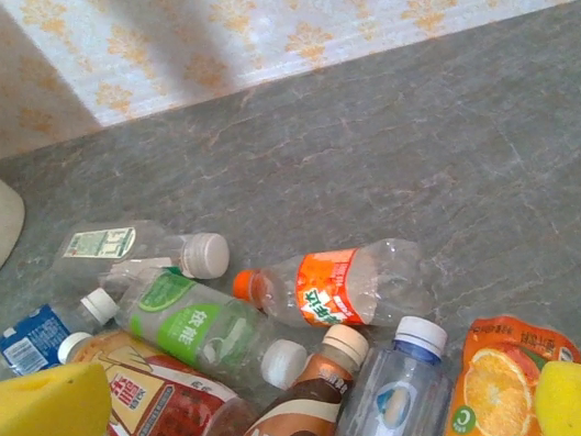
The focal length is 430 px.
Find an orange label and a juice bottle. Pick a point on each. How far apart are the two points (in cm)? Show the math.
Orange label: pixel (322, 274), depth: about 30.4 cm
Juice bottle: pixel (368, 284), depth: about 28.6 cm
Difference across the image: about 3.1 cm
Depth difference = 30.4 - 28.6 = 1.8 cm
Total distance = sqrt(difference across the image^2 + depth difference^2) = sqrt(3.1^2 + 1.8^2) = 3.6 cm
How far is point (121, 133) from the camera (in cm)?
60.3
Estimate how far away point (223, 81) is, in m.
0.567
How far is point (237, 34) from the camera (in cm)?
51.3
